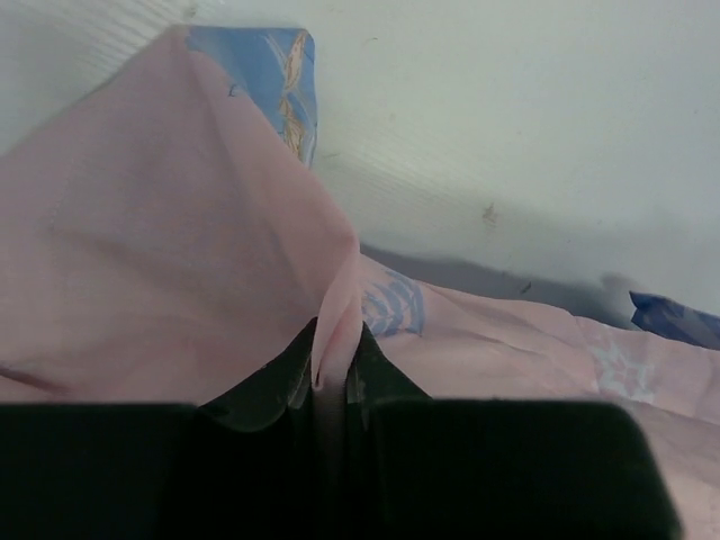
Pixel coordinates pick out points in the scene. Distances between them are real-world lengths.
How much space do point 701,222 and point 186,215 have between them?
0.55m

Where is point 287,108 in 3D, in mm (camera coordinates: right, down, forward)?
(-30, -75, 195)

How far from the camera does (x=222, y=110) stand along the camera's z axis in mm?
180

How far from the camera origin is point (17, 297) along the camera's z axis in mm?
175

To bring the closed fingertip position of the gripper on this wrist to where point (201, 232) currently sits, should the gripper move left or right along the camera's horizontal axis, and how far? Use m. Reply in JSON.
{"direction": "left", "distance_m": 0.063}

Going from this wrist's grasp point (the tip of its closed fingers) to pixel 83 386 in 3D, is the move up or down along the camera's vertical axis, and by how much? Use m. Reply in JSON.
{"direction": "down", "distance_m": 0.031}

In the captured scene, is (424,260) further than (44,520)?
Yes

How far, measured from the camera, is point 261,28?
0.598 feet

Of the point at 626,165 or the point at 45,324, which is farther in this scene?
the point at 626,165

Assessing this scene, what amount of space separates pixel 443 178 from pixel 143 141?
16.7 centimetres

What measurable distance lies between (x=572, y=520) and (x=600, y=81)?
1.146 ft

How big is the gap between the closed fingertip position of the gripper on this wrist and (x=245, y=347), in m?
0.07

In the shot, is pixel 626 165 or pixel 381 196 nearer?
pixel 381 196

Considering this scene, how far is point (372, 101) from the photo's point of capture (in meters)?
0.22

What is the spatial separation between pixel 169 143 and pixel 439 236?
17.1 centimetres

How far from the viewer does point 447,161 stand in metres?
0.26

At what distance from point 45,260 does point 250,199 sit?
3.39 inches

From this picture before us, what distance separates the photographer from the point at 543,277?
0.37 meters

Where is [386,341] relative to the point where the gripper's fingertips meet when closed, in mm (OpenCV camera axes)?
(22, 18, 92)

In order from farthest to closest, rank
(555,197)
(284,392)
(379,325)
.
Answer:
1. (555,197)
2. (379,325)
3. (284,392)

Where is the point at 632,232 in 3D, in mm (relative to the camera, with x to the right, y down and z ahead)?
(264, -43, 415)

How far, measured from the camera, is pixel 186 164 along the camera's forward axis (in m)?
0.19

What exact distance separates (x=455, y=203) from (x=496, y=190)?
0.121ft

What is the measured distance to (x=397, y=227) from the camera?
0.27 meters

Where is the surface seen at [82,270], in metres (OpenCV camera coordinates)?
(-0.115, -0.003, 0.184)

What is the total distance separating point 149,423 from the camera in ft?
0.11

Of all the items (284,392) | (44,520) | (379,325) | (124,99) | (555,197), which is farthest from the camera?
(555,197)
